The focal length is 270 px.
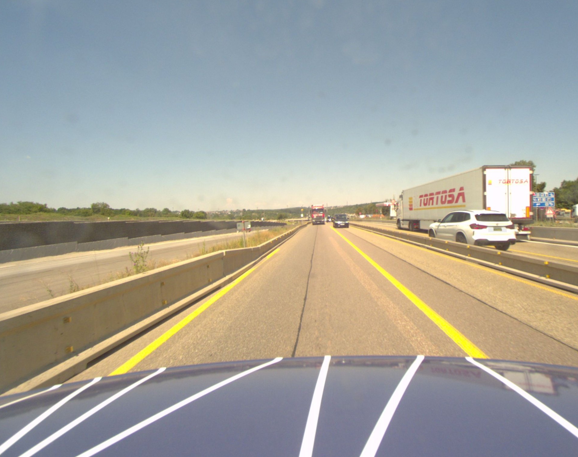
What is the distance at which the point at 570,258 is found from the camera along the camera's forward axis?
8.91 m

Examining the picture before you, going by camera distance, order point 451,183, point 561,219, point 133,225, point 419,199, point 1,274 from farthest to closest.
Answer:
point 133,225, point 561,219, point 1,274, point 419,199, point 451,183

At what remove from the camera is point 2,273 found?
2563 cm

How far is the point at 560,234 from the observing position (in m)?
11.5

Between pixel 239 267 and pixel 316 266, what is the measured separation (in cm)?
242

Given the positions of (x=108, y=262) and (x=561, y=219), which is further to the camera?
(x=561, y=219)

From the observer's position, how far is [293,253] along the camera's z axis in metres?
12.7

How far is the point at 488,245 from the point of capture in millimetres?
8471

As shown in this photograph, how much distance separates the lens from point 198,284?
19.3ft

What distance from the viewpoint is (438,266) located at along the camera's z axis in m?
8.32

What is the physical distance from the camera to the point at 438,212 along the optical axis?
1827 centimetres

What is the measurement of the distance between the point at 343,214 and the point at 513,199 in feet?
83.1

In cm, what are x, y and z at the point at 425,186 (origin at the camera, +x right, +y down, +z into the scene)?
(1095, -335, 2046)

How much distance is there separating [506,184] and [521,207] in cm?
133

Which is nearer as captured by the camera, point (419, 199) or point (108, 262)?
point (419, 199)

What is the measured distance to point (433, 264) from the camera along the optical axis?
873 cm

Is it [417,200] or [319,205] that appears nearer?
[417,200]

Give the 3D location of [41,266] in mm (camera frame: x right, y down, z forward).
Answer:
(-21995, 3386, 28634)

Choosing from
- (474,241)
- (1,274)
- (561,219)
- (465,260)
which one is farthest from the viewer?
(561,219)

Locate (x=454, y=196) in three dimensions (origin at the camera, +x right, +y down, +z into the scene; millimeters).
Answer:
(10460, -2033, 15930)

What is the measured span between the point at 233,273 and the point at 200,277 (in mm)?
1816

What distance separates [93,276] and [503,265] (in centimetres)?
2294

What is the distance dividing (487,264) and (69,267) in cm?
3075
